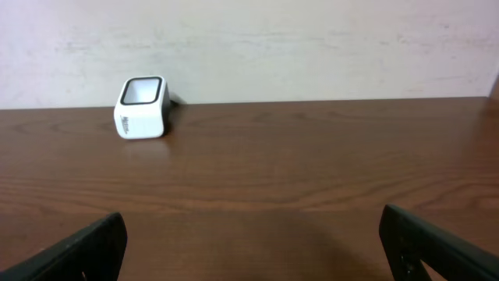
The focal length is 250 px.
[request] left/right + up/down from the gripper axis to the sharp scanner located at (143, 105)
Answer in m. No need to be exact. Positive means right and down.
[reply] [-0.19, 0.06]
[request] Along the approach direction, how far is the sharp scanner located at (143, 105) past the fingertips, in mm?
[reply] 366
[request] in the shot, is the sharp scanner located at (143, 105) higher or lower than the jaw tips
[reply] higher
